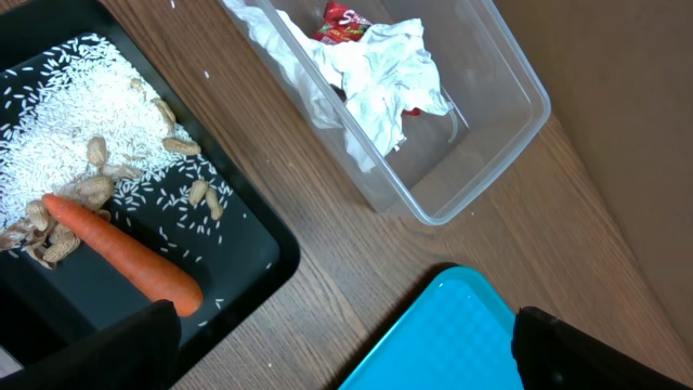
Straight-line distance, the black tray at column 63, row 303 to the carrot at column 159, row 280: 3.0 in.
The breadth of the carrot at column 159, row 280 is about 0.9 in.
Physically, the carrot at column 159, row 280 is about 5.3 in in length.
